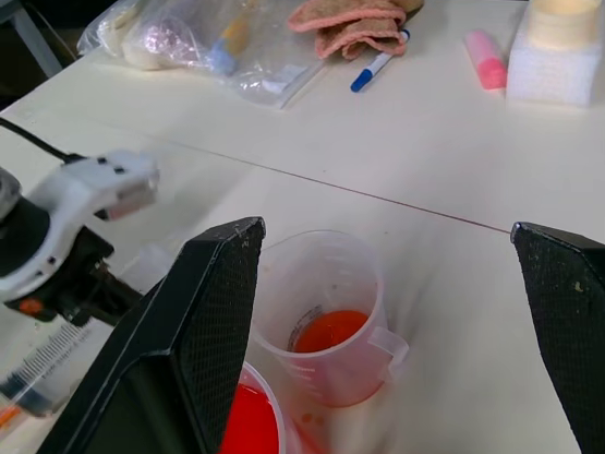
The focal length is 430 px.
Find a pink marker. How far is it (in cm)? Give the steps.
Position in the image: (485, 57)
Edges: (474, 65), (499, 54)
Span in pixels = sqrt((499 - 474)**2 + (65 - 54)**2) = 27 px
Actual span ~ 2.8 cm
Depth = focal length * actual span / span in pixels = 430 * 2.8 / 27 = 44.6 cm
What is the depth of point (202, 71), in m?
0.58
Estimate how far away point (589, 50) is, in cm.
38.8
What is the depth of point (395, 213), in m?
0.38
